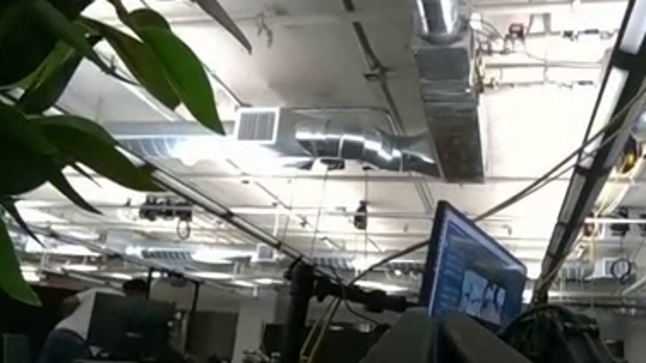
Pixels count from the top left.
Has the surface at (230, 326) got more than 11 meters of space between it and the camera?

nope

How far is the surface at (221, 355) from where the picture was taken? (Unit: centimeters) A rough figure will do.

530

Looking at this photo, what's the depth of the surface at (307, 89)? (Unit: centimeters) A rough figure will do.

388

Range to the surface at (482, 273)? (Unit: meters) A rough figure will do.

1.34

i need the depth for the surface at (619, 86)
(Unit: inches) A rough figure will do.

89

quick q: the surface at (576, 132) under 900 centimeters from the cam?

yep

